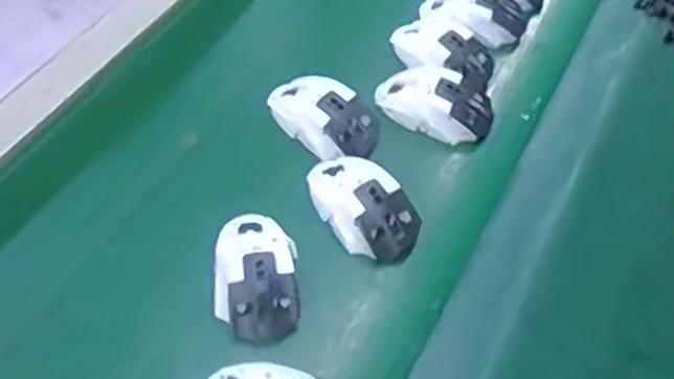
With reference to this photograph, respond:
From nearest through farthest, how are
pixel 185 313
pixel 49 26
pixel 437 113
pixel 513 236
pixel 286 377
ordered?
pixel 286 377 → pixel 185 313 → pixel 513 236 → pixel 437 113 → pixel 49 26

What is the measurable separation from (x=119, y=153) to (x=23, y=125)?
0.11 m

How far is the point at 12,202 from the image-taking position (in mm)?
612

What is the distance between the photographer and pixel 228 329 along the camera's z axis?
1.854ft

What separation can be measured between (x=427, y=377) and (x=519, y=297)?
106 millimetres

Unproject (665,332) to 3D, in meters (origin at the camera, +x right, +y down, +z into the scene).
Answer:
(0.259, 0.113, 0.556)

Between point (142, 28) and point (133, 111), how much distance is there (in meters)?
0.12

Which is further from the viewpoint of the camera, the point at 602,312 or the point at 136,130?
the point at 136,130

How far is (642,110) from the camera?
2.335ft

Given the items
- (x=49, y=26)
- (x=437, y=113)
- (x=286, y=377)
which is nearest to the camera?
(x=286, y=377)

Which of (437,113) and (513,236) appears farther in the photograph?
(437,113)

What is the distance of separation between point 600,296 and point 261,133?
0.34 m

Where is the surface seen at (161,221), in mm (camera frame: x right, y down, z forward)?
(-150, 27, 605)

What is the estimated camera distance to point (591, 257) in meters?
0.60

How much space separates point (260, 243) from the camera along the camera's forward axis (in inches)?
22.92

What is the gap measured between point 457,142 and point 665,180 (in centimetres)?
19.2

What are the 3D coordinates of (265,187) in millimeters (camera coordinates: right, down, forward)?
(-65, -1, 639)

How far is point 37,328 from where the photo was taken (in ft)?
1.83

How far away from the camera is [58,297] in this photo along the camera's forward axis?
56.4 centimetres

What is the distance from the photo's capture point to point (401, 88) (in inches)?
27.65

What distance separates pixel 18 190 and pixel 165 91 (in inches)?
6.90

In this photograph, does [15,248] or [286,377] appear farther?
[15,248]

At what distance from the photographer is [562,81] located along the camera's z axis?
74.3 centimetres
